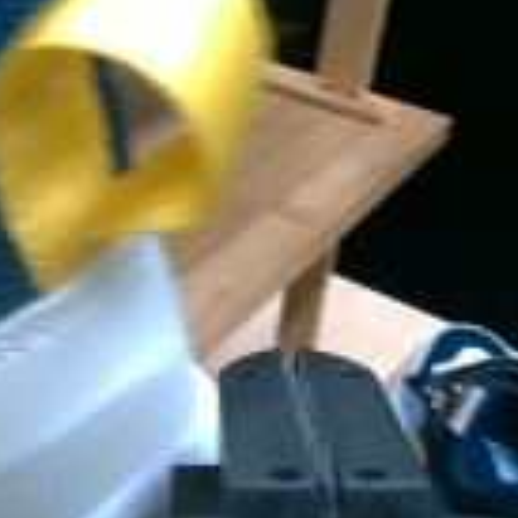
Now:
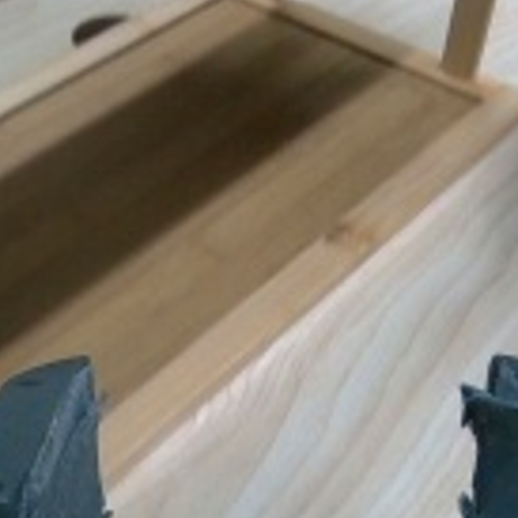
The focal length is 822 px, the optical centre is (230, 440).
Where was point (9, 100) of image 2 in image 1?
out of view
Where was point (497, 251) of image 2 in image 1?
out of view
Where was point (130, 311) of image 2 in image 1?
out of view
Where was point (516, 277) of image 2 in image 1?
out of view
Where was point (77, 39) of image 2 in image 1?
out of view
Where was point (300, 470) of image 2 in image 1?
out of view
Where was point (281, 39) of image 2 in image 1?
hidden
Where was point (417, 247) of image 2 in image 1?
out of view
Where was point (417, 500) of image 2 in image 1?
out of view
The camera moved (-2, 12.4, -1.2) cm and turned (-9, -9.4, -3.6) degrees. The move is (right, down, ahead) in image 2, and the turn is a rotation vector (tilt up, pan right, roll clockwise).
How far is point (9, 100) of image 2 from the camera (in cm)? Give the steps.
Match in image 1: out of view, so can't triangulate
Depth ~ 44.3 cm
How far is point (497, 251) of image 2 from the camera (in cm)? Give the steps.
Match in image 1: out of view, so can't triangulate
Depth ~ 38.5 cm
